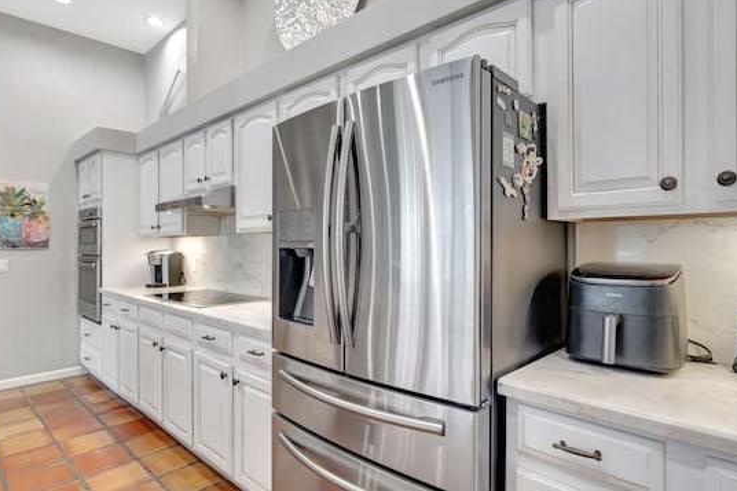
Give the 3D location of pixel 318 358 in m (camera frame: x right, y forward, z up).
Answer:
(-0.18, 1.51, -0.40)

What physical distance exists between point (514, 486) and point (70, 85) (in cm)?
497

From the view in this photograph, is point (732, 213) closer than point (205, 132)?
Yes

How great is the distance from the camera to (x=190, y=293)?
328cm

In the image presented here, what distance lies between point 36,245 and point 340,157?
3908 millimetres

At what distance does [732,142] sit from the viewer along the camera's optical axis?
110cm

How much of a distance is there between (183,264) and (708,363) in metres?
3.78

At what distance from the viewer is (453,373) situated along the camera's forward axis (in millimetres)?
1154

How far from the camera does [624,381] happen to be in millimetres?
1167

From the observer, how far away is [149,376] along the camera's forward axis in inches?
111

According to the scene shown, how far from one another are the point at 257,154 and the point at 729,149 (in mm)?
2166

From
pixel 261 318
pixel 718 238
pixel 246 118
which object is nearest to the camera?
pixel 718 238

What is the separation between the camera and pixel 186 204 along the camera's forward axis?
9.78ft

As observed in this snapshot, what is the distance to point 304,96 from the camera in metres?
2.26

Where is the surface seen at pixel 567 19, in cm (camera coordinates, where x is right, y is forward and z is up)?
(62, 136, 70)

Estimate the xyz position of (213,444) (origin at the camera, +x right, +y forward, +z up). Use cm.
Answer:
(-81, 220, -104)

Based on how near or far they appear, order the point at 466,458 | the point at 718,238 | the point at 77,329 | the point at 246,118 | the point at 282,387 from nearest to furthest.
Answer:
the point at 466,458 < the point at 718,238 < the point at 282,387 < the point at 246,118 < the point at 77,329

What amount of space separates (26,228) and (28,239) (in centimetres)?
10

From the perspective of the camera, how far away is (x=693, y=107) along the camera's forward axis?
117 centimetres

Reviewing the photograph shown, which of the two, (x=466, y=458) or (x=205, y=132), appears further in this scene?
(x=205, y=132)

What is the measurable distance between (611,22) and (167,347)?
271 cm

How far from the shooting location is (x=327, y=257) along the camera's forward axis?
56.0 inches

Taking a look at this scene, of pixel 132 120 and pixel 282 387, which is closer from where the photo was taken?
pixel 282 387
